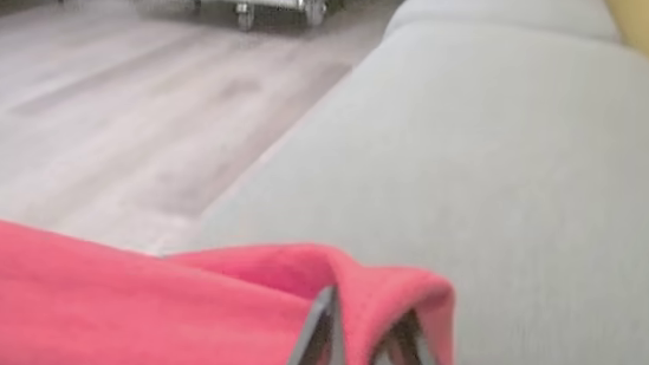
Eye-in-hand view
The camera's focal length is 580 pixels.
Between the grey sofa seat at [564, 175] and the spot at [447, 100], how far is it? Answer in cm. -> 22.0
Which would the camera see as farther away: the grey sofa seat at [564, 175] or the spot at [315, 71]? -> spot at [315, 71]
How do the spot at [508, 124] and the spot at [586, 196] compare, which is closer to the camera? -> spot at [586, 196]
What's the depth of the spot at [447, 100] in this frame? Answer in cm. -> 75.8
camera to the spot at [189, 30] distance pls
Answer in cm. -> 249.3
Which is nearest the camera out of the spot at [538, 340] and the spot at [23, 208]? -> spot at [538, 340]
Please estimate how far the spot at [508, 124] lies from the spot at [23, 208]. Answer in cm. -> 95.0
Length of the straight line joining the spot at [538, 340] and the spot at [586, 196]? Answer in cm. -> 21.7
